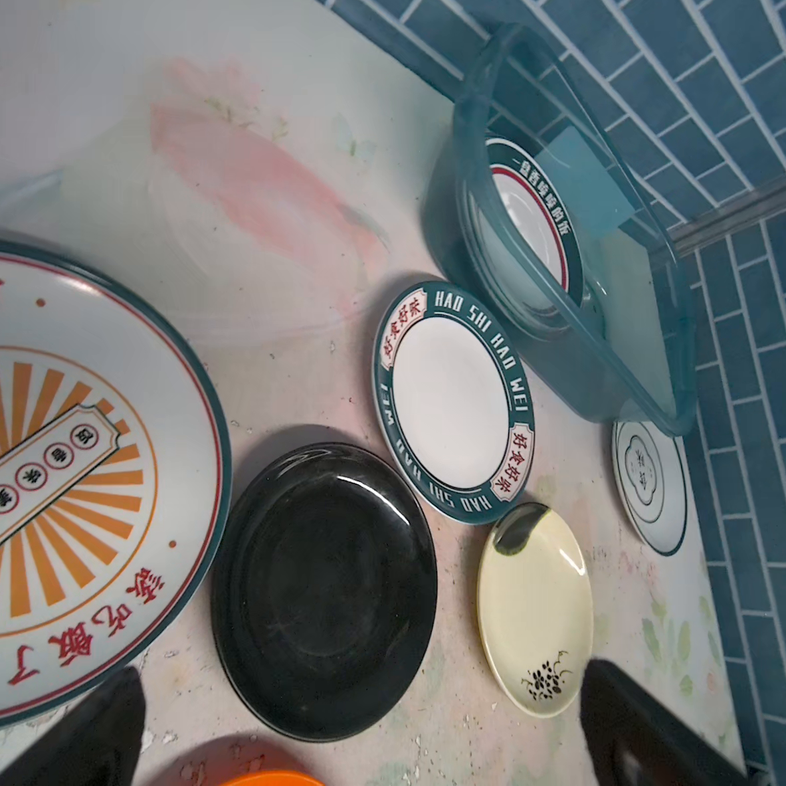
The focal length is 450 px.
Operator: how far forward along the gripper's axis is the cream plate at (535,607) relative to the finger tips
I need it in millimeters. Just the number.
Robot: 210
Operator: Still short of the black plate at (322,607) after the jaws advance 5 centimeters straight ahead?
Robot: Yes
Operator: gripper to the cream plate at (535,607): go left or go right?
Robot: right
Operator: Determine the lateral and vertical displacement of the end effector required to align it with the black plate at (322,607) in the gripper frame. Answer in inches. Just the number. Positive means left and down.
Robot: (+0.8, +4.6)
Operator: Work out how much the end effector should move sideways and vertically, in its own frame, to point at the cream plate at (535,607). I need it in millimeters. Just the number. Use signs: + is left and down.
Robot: (-151, +210)
